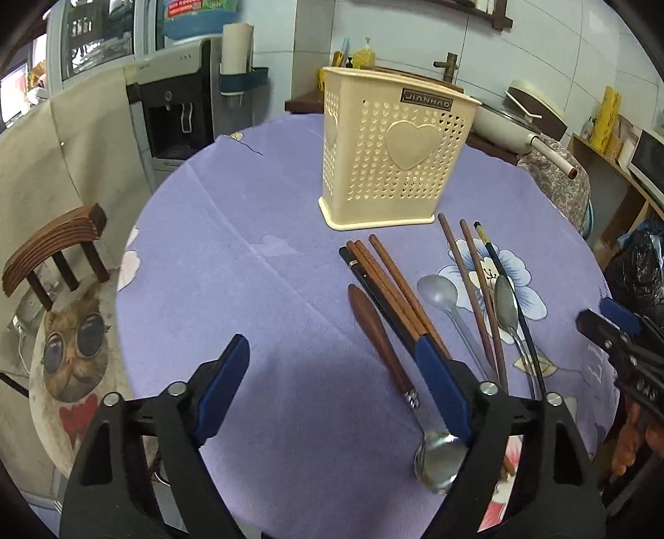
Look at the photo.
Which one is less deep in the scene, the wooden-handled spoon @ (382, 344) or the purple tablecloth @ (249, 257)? the wooden-handled spoon
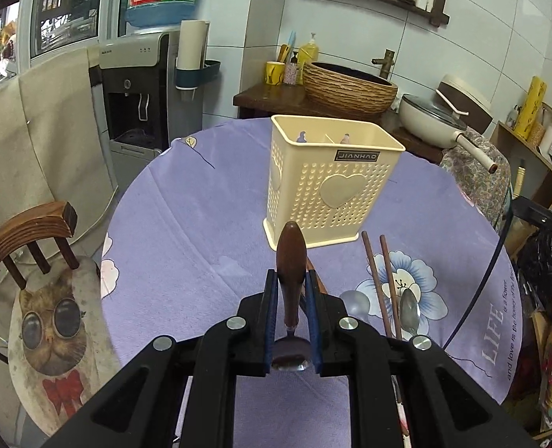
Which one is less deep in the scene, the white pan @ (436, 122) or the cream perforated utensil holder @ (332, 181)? the cream perforated utensil holder
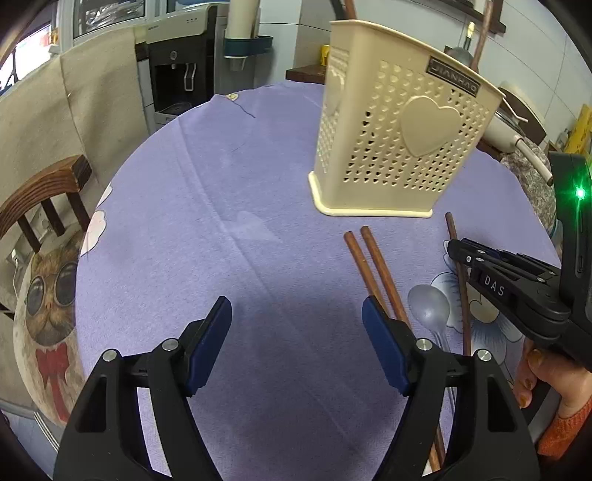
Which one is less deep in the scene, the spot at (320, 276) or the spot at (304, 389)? the spot at (304, 389)
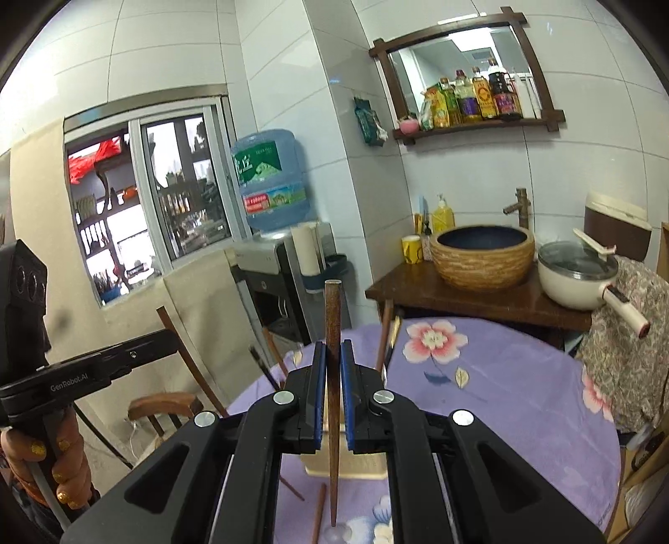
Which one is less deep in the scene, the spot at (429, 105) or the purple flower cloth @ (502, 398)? the purple flower cloth @ (502, 398)
